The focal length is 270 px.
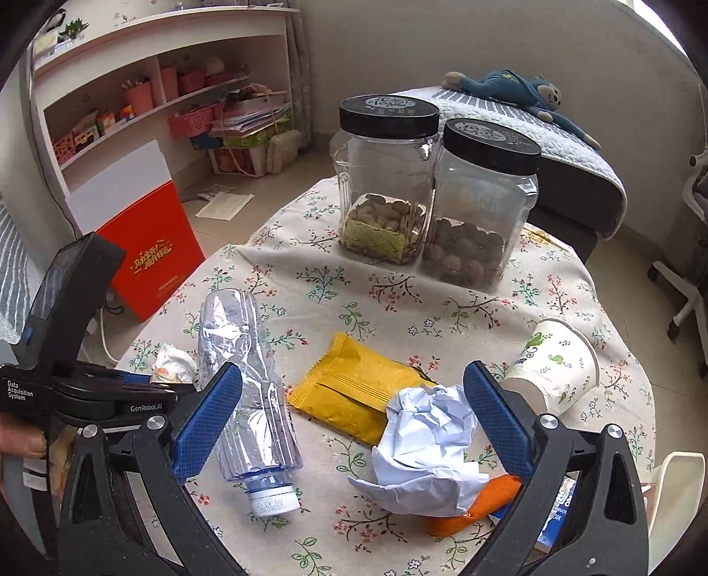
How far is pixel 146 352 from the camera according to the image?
0.22 m

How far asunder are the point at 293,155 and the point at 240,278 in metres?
1.00

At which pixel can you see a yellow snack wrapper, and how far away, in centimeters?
(354, 390), 19.2 centimeters

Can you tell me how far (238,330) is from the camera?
0.633ft

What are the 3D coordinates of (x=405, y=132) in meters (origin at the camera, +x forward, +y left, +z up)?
(0.187, -0.040, 0.123)

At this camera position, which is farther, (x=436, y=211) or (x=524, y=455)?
(x=436, y=211)

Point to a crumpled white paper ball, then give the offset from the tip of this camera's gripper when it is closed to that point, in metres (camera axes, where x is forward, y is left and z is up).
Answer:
(425, 452), offset (0.012, -0.042, -0.063)

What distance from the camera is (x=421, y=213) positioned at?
260 millimetres

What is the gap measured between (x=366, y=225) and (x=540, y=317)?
0.21 meters

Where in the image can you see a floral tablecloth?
[398,301]

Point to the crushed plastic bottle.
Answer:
(248, 390)

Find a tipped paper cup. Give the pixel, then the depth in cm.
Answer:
(553, 363), 16.0 cm

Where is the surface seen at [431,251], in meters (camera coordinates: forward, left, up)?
(0.273, -0.080, 0.040)

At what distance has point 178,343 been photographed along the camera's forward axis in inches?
9.15

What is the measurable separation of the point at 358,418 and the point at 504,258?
0.21m

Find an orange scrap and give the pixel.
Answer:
[473,513]

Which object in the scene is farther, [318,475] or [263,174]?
[263,174]

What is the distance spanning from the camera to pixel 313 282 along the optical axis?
0.927ft

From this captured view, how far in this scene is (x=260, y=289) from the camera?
0.28 meters

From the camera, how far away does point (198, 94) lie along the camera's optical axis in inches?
32.08

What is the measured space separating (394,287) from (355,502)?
193 millimetres

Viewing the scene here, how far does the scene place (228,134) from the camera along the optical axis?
846 mm

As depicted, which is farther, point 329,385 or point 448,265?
point 448,265
